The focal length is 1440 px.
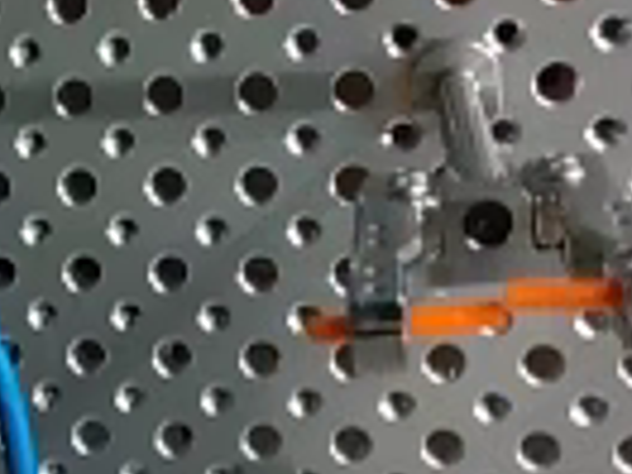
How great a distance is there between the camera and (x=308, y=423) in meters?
0.331

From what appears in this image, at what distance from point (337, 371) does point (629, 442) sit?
0.065 metres

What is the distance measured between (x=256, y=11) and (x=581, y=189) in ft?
0.464

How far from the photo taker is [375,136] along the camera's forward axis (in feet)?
1.033

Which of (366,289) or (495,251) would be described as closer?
(366,289)

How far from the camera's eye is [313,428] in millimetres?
332

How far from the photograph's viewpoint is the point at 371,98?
313 mm

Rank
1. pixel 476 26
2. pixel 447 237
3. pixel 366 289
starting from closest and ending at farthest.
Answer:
pixel 366 289, pixel 447 237, pixel 476 26

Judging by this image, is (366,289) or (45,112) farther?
(45,112)

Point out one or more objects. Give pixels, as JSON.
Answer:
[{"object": "holder", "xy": [495, 265]}]

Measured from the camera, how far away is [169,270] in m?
0.330

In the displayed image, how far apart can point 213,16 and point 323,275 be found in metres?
0.061

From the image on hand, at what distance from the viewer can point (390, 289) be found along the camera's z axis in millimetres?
155

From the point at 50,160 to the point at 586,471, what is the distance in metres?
0.137

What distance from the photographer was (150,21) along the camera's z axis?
0.311 meters

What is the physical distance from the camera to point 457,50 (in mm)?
304

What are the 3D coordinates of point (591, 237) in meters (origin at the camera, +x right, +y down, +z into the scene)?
(0.030, 0.000, 0.167)

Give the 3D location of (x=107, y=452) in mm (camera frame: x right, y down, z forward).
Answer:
(-48, 51, 336)
